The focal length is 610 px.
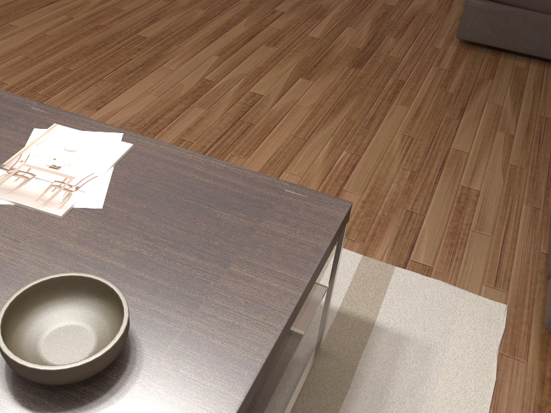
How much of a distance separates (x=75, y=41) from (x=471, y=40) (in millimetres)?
2343

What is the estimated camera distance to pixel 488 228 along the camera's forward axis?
241 cm

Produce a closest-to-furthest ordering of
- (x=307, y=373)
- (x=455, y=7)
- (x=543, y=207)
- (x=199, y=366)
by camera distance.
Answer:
(x=199, y=366), (x=307, y=373), (x=543, y=207), (x=455, y=7)

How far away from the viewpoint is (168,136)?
271cm

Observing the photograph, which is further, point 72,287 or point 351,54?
point 351,54

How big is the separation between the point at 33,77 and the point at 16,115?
148 centimetres

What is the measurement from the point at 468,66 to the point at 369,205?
63.2 inches

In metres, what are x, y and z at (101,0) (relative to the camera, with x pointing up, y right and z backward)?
(1.33, -1.13, -3.93)

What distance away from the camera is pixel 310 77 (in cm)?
331

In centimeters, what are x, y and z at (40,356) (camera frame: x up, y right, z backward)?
(-26, -41, -105)

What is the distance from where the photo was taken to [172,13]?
3853 millimetres

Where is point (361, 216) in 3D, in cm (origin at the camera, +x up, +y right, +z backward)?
(-4, 33, -239)

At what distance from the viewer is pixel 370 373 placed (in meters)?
1.80

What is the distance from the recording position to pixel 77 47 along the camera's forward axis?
334cm

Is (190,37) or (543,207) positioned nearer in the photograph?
(543,207)

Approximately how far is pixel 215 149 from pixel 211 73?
2.44 ft

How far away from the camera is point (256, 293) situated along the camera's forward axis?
1.24m

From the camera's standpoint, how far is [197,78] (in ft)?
10.4

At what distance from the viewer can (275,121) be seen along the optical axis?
2902mm

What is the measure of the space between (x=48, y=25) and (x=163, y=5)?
767 mm

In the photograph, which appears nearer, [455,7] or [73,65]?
[73,65]

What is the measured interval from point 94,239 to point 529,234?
1747 millimetres

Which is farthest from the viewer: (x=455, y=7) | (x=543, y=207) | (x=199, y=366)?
(x=455, y=7)
